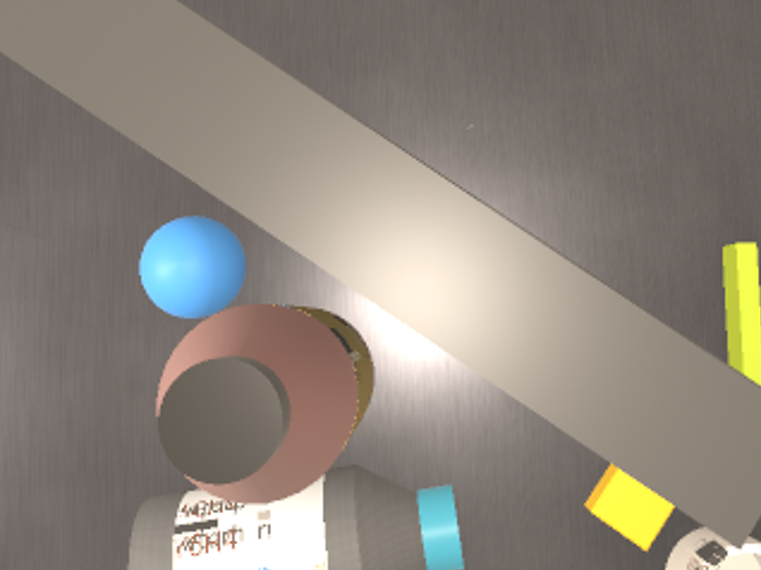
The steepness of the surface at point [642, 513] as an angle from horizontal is 0 deg.
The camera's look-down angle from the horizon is 86 deg.
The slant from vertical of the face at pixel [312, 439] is 28 deg.
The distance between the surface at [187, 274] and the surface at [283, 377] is 107 mm.
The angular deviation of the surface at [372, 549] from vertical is 56 deg.
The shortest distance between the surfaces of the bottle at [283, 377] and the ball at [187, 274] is 12 mm.
